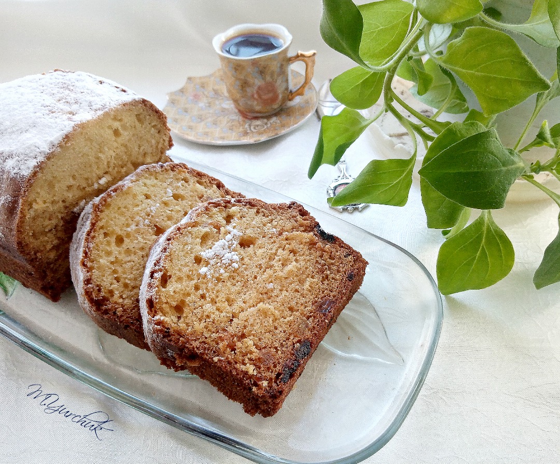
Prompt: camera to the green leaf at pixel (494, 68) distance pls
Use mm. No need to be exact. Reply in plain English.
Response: The camera is separated from the green leaf at pixel (494, 68) by 382 mm.

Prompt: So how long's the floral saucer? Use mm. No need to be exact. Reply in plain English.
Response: A ruler laid along the floral saucer would read about 120 mm.

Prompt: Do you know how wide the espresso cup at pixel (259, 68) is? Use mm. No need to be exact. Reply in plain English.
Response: To fit around the espresso cup at pixel (259, 68), the fingers should spread 72 mm.

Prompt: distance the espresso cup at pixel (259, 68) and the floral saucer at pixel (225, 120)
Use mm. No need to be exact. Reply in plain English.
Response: Measured point to point, the espresso cup at pixel (259, 68) and the floral saucer at pixel (225, 120) are 57 mm apart.

